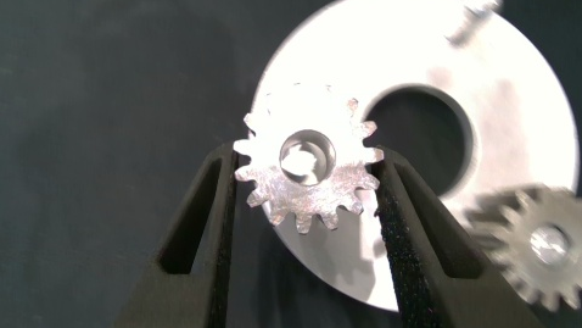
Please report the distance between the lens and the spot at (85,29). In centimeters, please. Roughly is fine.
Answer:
approximately 17 cm
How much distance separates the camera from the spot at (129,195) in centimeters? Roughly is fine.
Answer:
approximately 16 cm
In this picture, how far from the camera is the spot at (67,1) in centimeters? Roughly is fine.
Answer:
approximately 17 cm
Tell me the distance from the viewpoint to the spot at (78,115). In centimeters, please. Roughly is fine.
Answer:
approximately 16 cm
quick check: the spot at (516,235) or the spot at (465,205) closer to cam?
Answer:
the spot at (516,235)
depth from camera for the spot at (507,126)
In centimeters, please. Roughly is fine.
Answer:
approximately 17 cm
